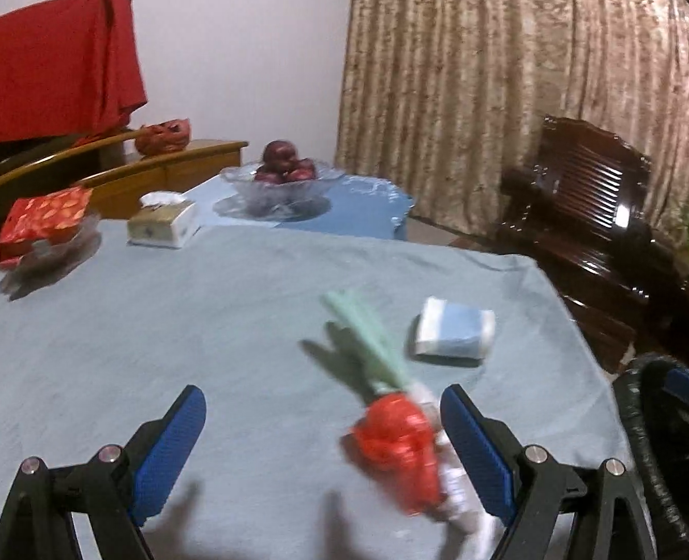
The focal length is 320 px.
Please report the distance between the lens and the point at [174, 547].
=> 126 mm.
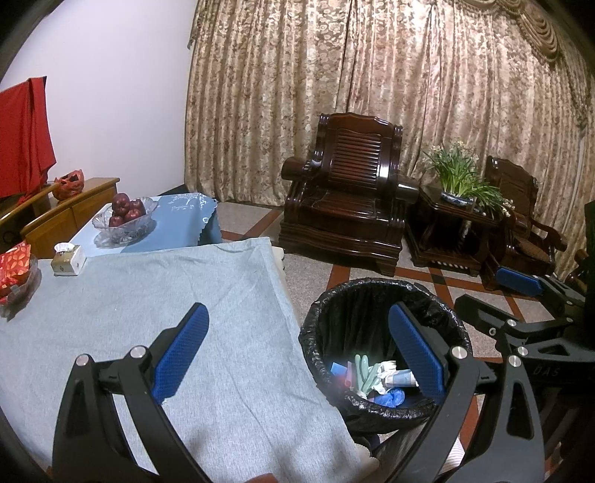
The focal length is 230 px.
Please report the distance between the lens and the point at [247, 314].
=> 423 mm.
